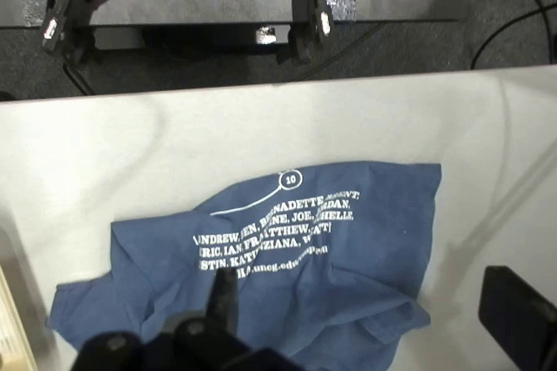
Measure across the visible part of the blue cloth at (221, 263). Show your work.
Physical span: about 41.9 cm
Edge pixels: (110, 255), (422, 278)
Span in pixels = sqrt((422 - 110)^2 + (278 - 255)^2) = 313 px
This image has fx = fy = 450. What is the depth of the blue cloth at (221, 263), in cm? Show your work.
Distance = focal length * physical span / span in pixels = 450 * 41.9 / 313 = 60.2 cm
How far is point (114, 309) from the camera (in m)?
0.579
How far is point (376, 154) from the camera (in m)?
0.588
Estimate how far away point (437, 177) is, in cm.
60.3
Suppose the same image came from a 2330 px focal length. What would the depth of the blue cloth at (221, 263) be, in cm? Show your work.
Distance = focal length * physical span / span in pixels = 2330 * 41.9 / 313 = 311.9 cm
